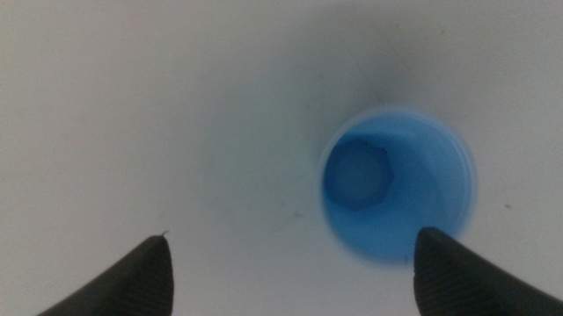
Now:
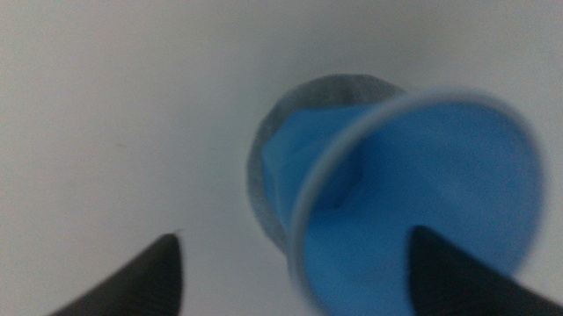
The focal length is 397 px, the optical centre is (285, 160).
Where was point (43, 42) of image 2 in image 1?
out of view
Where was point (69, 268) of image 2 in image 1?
out of view
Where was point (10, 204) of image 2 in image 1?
out of view
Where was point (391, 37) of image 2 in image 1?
out of view
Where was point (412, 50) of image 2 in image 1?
out of view
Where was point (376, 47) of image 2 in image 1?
out of view
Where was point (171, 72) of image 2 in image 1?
out of view
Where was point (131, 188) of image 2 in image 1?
out of view
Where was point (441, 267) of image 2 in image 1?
on the gripper
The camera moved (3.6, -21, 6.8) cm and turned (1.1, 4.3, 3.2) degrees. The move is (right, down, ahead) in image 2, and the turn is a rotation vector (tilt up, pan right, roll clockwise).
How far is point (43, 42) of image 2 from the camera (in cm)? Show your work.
Same point in image 1: out of view, so can't triangulate
Depth ~ 16.8 cm
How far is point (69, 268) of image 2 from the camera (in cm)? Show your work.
Same point in image 1: out of view, so can't triangulate
Depth ~ 17.4 cm
